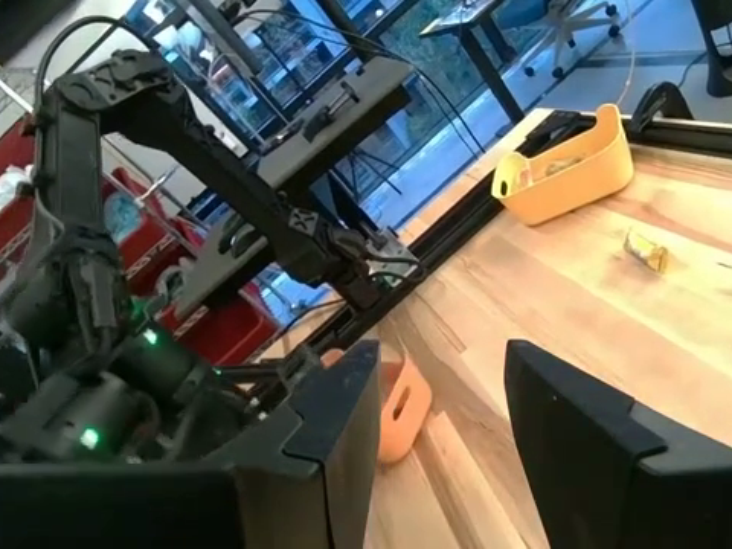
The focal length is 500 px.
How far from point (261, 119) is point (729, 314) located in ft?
10.692

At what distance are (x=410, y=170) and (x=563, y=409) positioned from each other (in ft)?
11.669

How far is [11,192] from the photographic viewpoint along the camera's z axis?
2075mm

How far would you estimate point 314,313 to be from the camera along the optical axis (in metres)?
0.820

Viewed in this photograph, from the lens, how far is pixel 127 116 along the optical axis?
0.514m

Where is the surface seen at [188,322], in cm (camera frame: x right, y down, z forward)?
(-78.2, 21.4, 227.0)

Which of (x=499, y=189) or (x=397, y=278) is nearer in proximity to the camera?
(x=499, y=189)

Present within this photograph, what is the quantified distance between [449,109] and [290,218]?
317.1cm

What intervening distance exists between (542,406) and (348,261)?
1.882 feet

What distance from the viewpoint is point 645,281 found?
41.2 cm

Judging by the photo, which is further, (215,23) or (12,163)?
(12,163)

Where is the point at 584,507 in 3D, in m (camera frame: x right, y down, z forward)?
(0.032, 0.034, 0.069)

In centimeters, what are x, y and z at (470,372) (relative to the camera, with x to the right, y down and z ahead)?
(10.4, 9.7, 48.4)

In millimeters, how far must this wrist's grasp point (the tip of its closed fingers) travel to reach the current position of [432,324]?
480

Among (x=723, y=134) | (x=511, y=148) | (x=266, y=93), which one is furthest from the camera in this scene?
(x=266, y=93)

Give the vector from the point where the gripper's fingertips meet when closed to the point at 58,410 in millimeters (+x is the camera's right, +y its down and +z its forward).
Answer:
(-207, 65, 209)

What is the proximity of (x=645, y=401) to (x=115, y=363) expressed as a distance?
37.7 cm

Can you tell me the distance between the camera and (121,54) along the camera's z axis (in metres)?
0.490

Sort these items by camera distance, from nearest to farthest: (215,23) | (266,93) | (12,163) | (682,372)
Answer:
(682,372), (215,23), (12,163), (266,93)

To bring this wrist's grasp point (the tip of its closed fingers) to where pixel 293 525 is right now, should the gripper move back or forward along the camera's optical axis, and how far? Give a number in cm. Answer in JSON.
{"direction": "back", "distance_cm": 6.0}

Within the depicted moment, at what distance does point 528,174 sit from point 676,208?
201mm

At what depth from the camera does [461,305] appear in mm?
572

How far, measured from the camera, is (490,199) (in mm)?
668

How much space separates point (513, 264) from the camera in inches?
22.02

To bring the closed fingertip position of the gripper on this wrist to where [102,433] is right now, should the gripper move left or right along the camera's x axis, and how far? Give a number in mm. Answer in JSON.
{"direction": "left", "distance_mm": 182}

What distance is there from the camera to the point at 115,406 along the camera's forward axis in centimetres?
33.4

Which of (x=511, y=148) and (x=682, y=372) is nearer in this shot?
(x=682, y=372)
